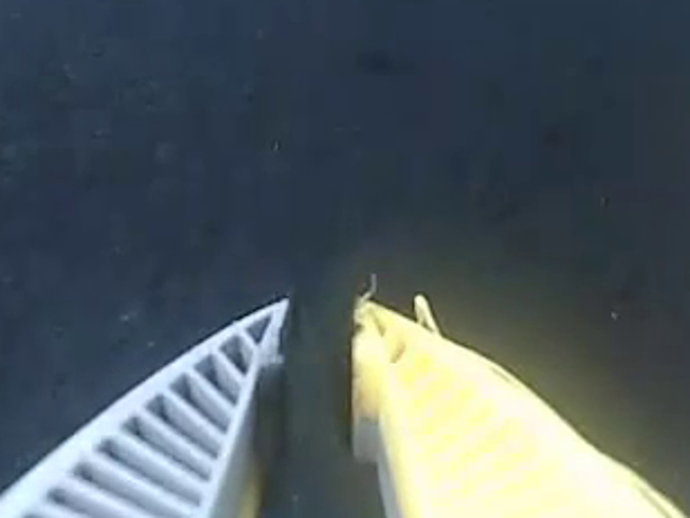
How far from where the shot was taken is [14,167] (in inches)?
12.37

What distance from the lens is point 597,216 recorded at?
282 millimetres

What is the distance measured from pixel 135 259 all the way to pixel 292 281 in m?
0.045

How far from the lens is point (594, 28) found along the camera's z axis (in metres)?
0.330

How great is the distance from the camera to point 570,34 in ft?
1.082

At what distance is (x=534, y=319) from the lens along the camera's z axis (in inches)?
10.35

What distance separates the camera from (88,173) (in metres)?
0.309

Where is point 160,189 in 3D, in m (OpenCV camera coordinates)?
(-0.054, -0.021, 0.302)

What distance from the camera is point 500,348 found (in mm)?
258

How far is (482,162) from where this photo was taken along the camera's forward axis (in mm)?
298

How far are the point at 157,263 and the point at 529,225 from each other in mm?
104

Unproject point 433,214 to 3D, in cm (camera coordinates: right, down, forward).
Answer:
(2.5, -1.3, 28.7)

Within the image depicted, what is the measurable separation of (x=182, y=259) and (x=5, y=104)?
9.3 cm

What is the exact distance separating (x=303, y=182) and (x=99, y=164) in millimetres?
63

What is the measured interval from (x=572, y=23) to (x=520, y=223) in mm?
90

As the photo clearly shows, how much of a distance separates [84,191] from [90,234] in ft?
0.057

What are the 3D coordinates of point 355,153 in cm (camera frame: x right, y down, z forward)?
(0.3, -3.2, 30.4)

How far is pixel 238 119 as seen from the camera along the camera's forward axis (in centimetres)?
31.7
